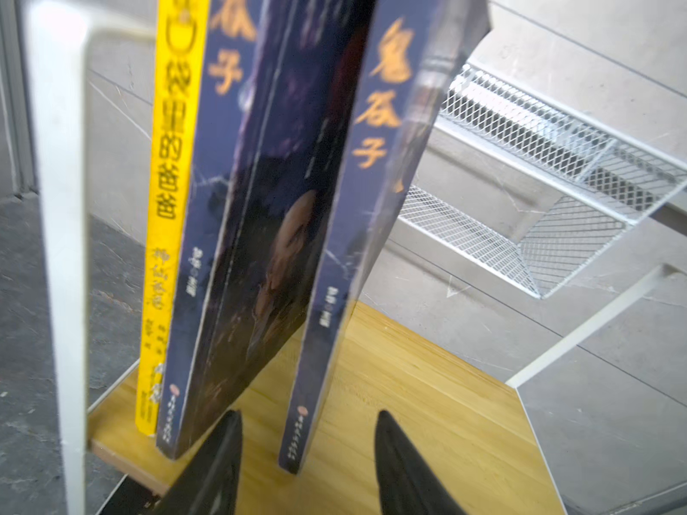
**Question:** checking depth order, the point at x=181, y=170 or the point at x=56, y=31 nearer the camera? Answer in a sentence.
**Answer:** The point at x=56, y=31 is the nearer one.

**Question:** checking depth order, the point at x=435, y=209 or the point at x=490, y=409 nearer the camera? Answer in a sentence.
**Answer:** The point at x=490, y=409 is the nearer one.

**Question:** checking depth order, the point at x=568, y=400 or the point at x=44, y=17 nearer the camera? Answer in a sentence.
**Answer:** The point at x=44, y=17 is the nearer one.

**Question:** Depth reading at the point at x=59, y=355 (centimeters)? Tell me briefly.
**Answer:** Close to 8.4cm.

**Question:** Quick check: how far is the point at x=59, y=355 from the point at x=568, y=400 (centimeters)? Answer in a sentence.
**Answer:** It's about 60.5cm.

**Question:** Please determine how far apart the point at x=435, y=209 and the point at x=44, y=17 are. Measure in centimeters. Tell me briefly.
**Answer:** 37.9cm or so.

